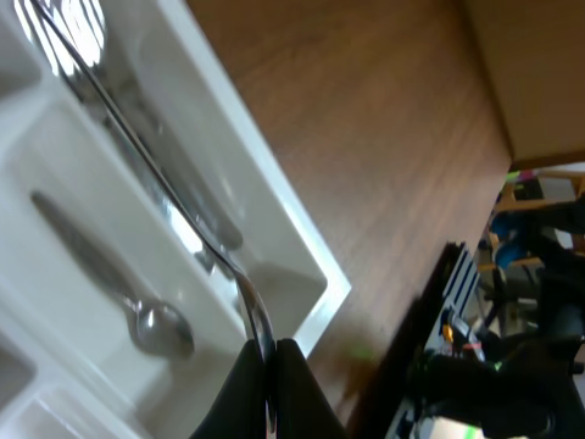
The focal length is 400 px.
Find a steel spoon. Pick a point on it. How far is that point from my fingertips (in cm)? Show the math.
Where the fingertips would meet: at (270, 360), depth ≈ 9.5 cm
Steel spoon: at (160, 329), depth ≈ 25.5 cm
Forward = object depth - fingertip depth = 25.5 - 9.5 = 16.0 cm
Right of the fingertips ≈ -7.3 cm
Down from the fingertips ≈ 3.7 cm
Straight-line distance = √(forward² + right² + down²) = √(16.0² + (-7.3)² + 3.7²) = 18.0 cm
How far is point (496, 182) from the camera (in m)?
0.680
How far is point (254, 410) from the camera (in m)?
0.063
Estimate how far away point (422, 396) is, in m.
0.400
